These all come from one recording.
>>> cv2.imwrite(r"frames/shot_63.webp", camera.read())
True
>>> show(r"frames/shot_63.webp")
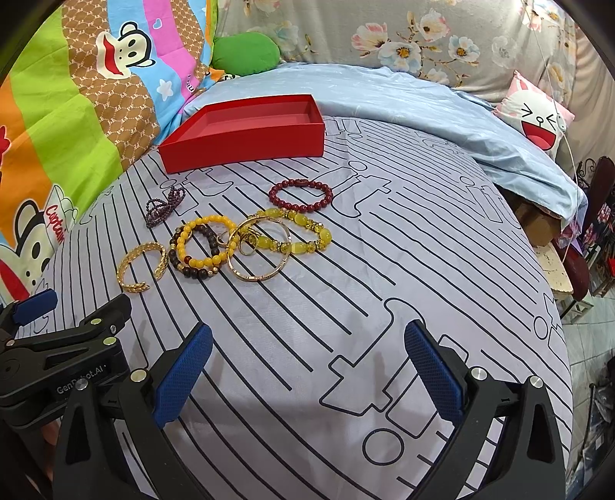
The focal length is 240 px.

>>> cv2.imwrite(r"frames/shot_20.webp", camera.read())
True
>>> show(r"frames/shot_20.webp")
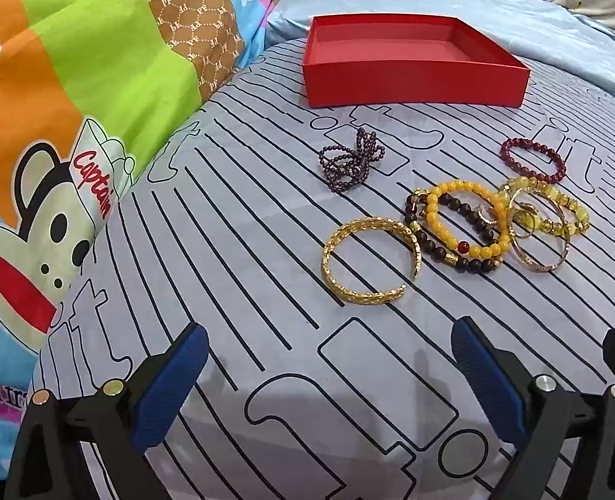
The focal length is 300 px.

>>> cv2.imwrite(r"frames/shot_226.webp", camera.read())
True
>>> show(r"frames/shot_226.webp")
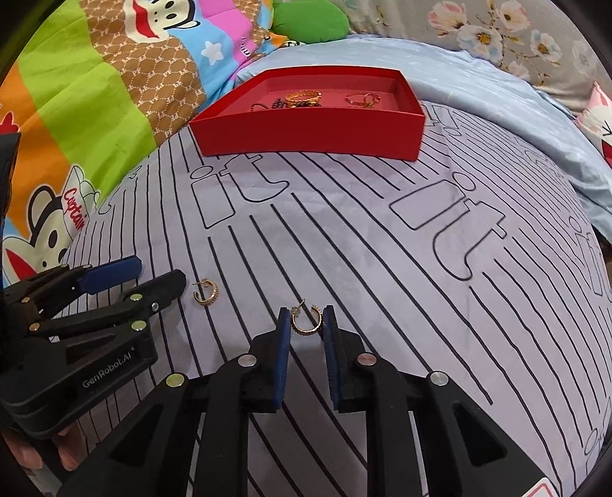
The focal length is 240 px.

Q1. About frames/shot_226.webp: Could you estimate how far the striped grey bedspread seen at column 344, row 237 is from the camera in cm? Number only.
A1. 15.8

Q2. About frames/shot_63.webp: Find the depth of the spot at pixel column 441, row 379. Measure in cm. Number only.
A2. 7.1

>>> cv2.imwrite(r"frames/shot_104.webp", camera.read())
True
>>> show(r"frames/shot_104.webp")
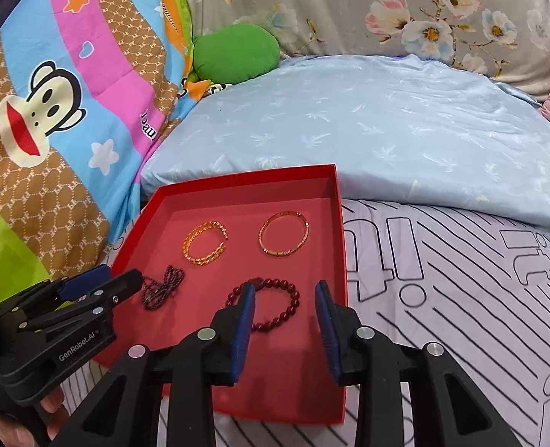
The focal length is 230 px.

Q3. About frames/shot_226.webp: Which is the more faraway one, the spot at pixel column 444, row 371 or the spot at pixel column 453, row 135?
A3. spot at pixel column 453, row 135

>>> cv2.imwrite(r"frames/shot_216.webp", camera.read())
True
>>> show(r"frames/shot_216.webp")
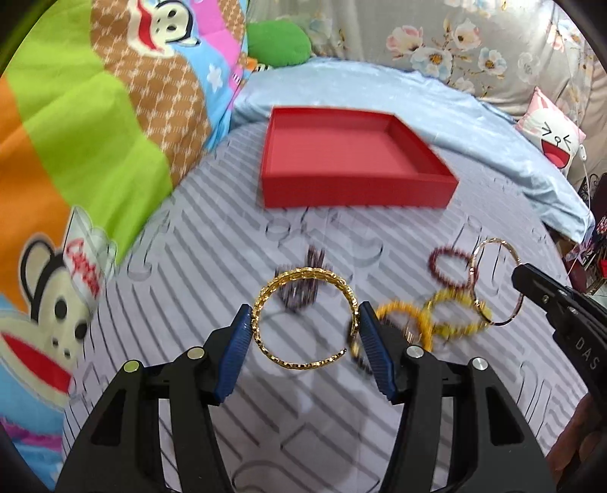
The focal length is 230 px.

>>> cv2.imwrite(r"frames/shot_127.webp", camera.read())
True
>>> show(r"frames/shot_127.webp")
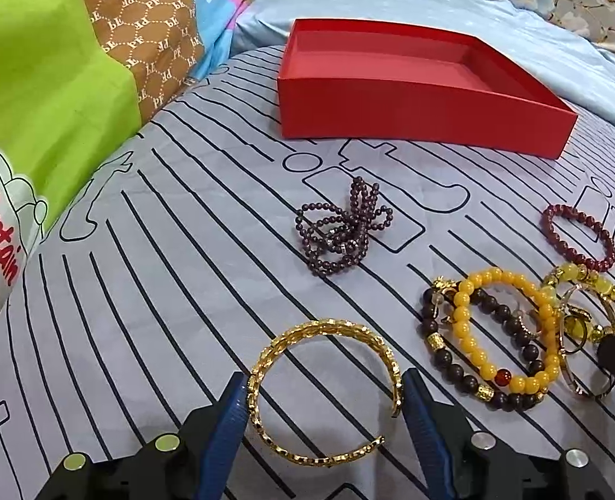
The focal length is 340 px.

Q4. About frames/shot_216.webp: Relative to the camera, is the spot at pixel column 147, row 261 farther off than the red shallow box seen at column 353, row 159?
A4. No

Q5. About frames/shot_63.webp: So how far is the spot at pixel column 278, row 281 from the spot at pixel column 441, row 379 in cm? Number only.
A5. 13.8

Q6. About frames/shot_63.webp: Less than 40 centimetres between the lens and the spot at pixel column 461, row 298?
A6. Yes

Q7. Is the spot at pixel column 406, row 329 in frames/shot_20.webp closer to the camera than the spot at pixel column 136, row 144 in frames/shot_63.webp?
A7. Yes

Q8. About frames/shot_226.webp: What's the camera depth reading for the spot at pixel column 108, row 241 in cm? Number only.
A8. 19.0

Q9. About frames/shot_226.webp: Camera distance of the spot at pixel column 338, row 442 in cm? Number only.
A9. 9.0

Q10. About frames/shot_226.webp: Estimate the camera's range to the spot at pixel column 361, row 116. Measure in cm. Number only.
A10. 17.3

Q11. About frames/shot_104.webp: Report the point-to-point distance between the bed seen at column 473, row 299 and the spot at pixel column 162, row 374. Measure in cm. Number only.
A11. 24.0

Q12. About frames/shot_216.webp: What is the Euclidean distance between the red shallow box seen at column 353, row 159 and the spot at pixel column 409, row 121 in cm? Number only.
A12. 20.4

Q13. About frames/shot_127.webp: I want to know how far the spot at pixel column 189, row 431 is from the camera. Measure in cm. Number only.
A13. 7.5

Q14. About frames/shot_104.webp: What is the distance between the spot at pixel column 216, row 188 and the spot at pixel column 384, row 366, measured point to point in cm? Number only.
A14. 27.6

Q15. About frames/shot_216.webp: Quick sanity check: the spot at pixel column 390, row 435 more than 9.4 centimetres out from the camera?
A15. Yes

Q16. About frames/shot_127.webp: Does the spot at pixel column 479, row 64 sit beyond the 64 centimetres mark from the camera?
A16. No

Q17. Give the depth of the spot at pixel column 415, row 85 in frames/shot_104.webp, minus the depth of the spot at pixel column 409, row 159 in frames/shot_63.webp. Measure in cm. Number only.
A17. 14.6

